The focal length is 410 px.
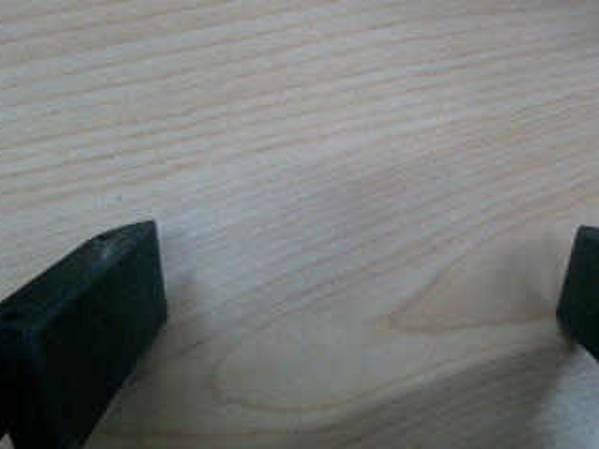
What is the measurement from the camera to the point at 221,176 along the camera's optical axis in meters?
0.115

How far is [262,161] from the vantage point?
11.6 centimetres

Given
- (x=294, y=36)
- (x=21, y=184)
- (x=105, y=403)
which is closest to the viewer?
(x=105, y=403)

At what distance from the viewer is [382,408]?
87mm

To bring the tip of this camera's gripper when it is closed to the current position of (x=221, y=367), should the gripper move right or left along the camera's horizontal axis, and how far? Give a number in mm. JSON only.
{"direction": "left", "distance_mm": 34}

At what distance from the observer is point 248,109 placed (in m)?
0.125

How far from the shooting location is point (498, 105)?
0.121 metres

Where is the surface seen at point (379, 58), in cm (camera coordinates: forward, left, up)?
(13.1, -2.6, 5.4)

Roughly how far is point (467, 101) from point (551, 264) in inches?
2.15

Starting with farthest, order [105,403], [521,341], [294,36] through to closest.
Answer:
[294,36], [521,341], [105,403]

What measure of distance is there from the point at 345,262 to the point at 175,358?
0.151 feet

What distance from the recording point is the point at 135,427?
0.089 metres

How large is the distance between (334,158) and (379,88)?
0.030m

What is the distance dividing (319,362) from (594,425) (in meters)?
0.061

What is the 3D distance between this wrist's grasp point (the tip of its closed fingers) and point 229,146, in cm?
4.8

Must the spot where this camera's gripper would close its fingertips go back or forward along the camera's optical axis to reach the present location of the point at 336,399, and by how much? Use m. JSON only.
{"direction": "back", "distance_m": 0.024}

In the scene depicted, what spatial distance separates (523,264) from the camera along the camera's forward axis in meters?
0.099

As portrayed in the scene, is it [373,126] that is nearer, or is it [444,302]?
[444,302]

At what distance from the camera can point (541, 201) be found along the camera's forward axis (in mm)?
106

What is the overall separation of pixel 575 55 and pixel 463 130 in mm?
52

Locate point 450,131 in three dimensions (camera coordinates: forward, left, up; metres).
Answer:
(0.118, -0.045, 0.027)

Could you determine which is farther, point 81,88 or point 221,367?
point 81,88

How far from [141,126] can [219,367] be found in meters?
0.075

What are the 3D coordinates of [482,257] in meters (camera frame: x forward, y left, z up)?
(0.101, -0.047, -0.008)

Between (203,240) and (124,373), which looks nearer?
(124,373)

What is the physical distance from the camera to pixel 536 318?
93 millimetres

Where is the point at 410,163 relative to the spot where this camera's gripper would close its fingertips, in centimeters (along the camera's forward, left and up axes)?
(0.1, -1.5, 2.5)
